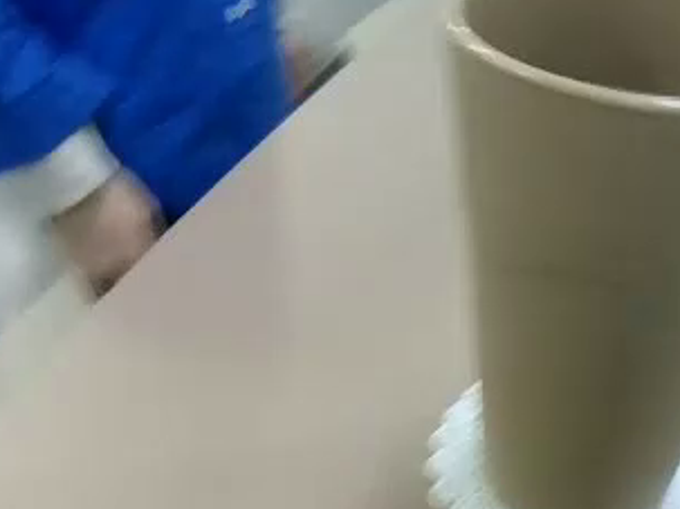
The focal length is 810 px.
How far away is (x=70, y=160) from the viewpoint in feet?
1.908

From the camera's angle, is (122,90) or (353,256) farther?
(122,90)

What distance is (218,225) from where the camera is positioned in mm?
394

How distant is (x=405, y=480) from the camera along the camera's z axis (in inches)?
10.47

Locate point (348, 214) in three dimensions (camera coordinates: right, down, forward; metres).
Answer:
(0.004, -0.019, 0.390)

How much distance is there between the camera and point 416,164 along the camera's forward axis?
0.423 m

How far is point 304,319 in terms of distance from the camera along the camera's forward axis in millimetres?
335

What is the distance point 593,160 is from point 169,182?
1.841 feet

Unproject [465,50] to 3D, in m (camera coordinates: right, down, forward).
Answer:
(0.023, -0.040, 0.153)

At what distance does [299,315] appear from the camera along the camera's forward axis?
337 millimetres

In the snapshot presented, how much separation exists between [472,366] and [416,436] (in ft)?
0.131

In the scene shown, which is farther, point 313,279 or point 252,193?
point 252,193

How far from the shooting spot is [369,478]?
26.8 cm

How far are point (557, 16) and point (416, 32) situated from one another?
1.252 ft

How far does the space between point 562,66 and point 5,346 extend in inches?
65.00

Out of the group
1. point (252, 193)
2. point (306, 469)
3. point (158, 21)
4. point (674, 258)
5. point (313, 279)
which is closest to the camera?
point (674, 258)

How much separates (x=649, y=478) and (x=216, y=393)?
165 mm

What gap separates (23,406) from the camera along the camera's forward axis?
0.308m

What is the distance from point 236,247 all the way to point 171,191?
1.031ft

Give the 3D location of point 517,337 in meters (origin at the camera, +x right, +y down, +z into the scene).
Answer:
(0.041, 0.019, 0.187)

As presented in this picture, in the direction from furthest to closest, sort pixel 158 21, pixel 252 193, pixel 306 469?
pixel 158 21, pixel 252 193, pixel 306 469

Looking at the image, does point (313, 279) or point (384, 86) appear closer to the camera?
point (313, 279)

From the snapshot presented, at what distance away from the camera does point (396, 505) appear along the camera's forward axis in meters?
0.259
